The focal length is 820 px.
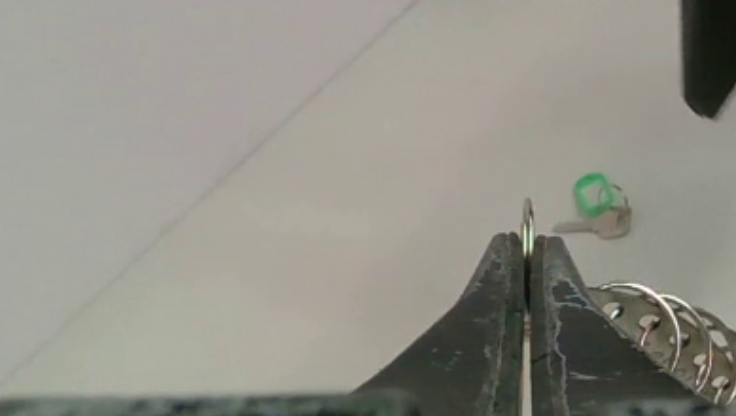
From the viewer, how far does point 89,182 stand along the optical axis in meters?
0.712

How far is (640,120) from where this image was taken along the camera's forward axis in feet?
1.842

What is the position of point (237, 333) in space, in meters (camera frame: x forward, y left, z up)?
(0.591, 0.085, -0.085)

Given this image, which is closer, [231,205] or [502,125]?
[502,125]

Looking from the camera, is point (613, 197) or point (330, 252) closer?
point (613, 197)

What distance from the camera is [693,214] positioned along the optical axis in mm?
462

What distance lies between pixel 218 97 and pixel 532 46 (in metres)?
0.291

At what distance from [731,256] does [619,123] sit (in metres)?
0.173

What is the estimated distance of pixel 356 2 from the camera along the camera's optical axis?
0.887 meters

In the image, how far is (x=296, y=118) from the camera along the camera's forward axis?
2.737 ft

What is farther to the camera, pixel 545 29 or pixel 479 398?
pixel 545 29

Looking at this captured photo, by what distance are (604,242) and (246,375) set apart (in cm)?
24.1

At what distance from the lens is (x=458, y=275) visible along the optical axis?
0.524m

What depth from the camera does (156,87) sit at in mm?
741

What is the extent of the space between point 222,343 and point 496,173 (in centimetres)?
22.3

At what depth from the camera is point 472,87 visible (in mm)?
719

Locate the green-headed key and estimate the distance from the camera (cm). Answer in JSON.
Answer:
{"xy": [595, 201], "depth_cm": 50.5}

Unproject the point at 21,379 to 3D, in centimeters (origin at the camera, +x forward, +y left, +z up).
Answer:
(67.6, 25.0, -12.6)
